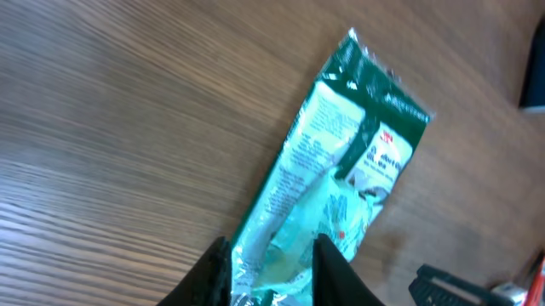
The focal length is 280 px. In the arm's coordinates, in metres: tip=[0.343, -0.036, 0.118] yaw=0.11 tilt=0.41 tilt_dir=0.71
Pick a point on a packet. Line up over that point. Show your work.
Packet: pixel (352, 138)
Spot straight below the gripper: (214, 160)
Error right in the image ~ 0.116 m
Error up in the image ~ 0.014 m
Image right, in the arm's axes = (cos(yaw), sin(yaw)) = (cos(0.11), sin(0.11)) = (0.994, 0.110)
Image up, in the arm's axes = (-sin(yaw), cos(yaw)) = (-0.110, 0.994)
Move = error right * image right + error up * image up = 0.116 * (0.994, 0.110) + 0.014 * (-0.110, 0.994) = (0.114, 0.027) m
New position = tip + move = (0.343, -0.036) + (0.114, 0.027) = (0.457, -0.009) m
Length of the move = sqrt(0.114**2 + 0.027**2) = 0.117 m
Already lined up (within 0.02 m)? 0.117 >= 0.02, so no
